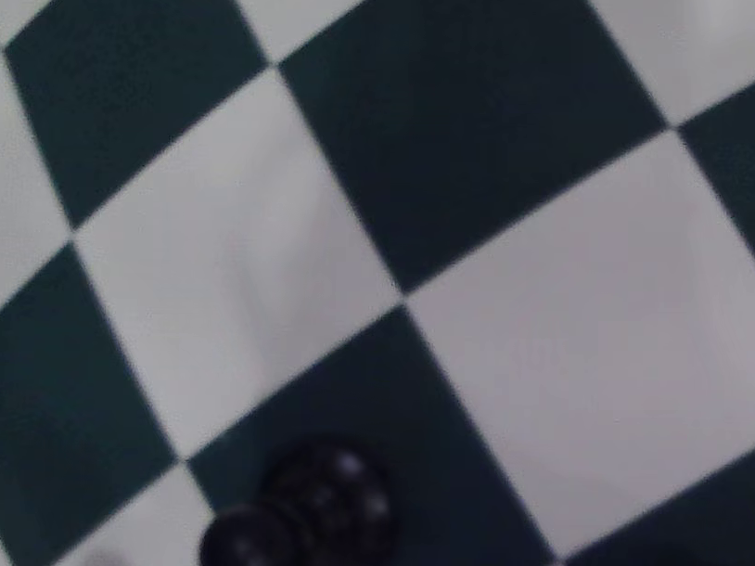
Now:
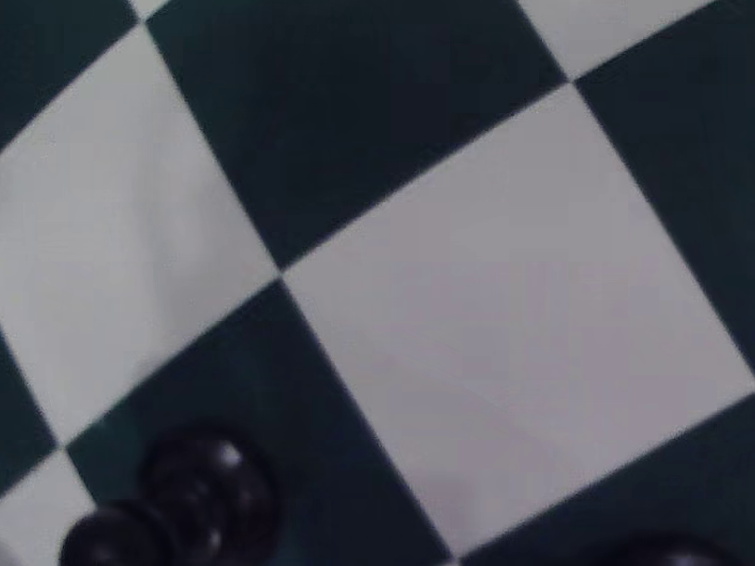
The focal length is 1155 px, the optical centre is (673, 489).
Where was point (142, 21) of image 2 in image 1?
[273, 65]
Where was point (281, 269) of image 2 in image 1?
[405, 294]
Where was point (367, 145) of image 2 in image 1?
[481, 185]
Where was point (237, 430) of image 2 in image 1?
[356, 444]
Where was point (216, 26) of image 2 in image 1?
[342, 70]
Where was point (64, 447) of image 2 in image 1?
[185, 461]
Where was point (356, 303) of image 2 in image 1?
[472, 328]
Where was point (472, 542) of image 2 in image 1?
[576, 545]
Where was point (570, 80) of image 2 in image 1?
[672, 126]
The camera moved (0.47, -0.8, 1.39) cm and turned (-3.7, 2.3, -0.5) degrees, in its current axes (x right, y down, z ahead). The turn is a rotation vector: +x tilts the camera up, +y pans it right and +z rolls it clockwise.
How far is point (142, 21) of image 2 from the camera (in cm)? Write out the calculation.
In image 1: (273, 65)
Lens distortion: too large to triangulate
Depth by eye ≈ 11.0 cm
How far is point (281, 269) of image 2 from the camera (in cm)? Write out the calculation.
In image 1: (405, 294)
Lens distortion: too large to triangulate
Depth by eye ≈ 11.6 cm
